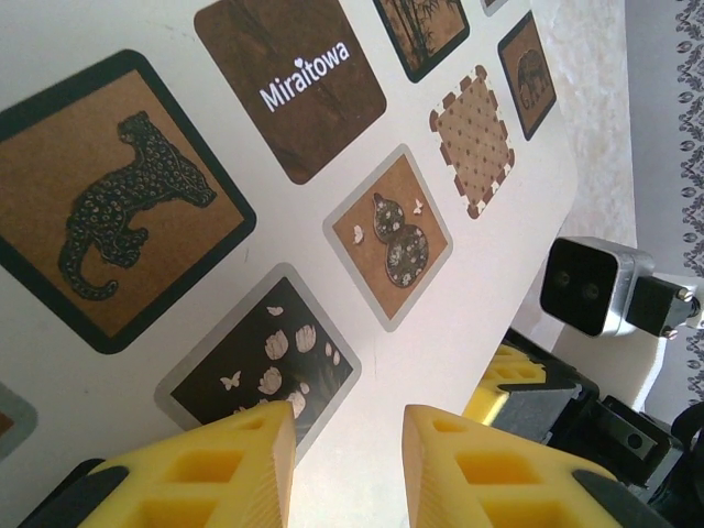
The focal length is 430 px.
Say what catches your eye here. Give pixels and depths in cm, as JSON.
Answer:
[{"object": "patterned lid", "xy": [475, 143], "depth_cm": 14.3}]

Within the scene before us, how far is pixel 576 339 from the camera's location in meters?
0.21

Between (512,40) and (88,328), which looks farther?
(512,40)

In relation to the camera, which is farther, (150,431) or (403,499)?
(403,499)

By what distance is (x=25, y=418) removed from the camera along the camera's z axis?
0.221 ft

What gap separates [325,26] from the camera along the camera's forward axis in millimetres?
101

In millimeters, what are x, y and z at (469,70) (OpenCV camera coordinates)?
(40, -64, 139)

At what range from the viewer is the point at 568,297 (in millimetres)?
211

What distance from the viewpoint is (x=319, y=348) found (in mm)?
101

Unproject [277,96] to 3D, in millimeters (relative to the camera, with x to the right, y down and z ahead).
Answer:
(-15, -39, 97)

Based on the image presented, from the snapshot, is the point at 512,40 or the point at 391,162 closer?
the point at 391,162

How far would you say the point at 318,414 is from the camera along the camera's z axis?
0.10 m

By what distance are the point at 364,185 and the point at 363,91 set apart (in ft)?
0.08

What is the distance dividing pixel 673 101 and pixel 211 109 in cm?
66.2

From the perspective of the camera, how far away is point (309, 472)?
10.2 centimetres

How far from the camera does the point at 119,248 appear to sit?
0.08 m

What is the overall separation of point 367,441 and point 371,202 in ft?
0.21

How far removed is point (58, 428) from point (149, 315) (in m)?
0.02
